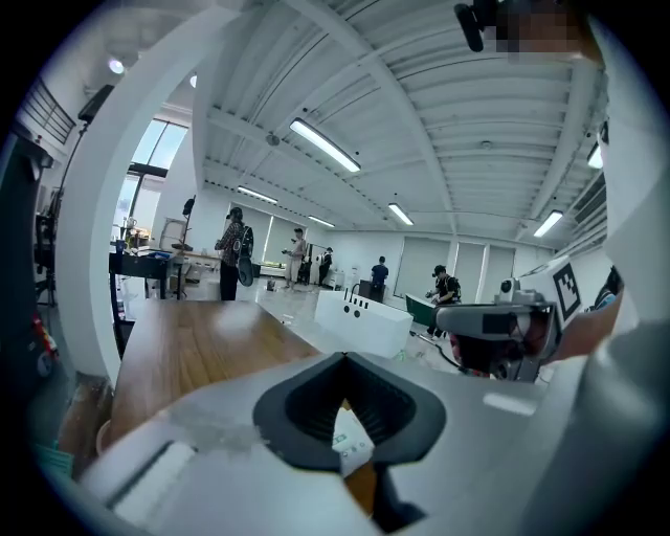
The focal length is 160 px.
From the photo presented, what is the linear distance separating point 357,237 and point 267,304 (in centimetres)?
389.7

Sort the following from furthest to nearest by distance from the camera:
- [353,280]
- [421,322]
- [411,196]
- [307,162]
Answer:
1. [353,280]
2. [421,322]
3. [411,196]
4. [307,162]

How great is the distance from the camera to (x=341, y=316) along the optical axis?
94.03 inches

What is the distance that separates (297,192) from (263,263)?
285.8 cm

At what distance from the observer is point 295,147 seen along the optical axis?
2.225m

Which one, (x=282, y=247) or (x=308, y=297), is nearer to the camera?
(x=308, y=297)

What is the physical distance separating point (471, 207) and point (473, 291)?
2.221 meters

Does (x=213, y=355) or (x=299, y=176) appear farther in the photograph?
(x=299, y=176)

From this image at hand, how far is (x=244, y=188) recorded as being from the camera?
3502mm

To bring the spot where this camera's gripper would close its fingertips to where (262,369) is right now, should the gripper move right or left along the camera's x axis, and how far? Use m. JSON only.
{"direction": "left", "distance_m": 0.225}

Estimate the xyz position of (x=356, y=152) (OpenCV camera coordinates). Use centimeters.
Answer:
(26.7, -191.4, 214.3)

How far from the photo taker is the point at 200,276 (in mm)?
3392

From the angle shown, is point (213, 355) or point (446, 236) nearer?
point (213, 355)

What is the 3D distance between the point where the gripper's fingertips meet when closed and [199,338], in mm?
581

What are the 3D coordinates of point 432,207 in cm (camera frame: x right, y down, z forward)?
(218.8, -153.1, 324.8)

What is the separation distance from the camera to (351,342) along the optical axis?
2219mm

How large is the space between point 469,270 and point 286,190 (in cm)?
557.7

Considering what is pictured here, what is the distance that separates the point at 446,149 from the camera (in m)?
1.566

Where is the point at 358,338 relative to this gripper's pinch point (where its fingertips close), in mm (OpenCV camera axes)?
(262, 887, 2040)

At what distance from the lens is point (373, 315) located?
204.7 centimetres

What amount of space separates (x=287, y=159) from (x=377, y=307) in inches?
127.21

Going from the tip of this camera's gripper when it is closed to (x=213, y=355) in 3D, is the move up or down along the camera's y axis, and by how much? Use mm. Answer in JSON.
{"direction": "down", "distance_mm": 189}

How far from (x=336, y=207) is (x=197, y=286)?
168.43 inches

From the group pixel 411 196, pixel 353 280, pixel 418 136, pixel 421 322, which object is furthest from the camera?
pixel 353 280

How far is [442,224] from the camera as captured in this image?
3849mm

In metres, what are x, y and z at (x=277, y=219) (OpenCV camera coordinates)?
(-2.236, -1.948, 5.364)

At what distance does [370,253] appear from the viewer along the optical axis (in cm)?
532.1
